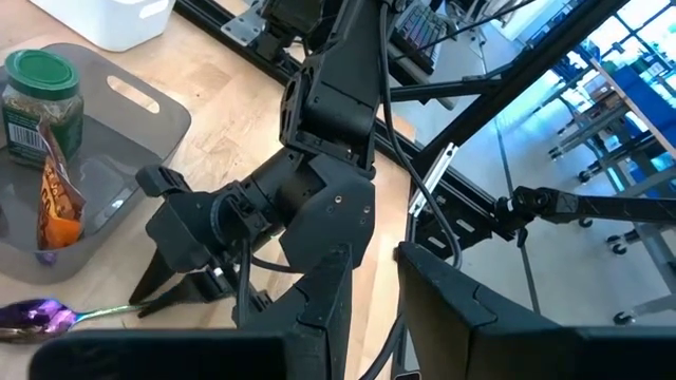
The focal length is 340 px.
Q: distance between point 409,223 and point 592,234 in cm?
about 394 centimeters
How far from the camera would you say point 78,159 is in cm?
about 35 centimeters
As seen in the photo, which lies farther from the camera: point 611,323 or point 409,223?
point 611,323
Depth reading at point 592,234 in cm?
about 358 centimeters
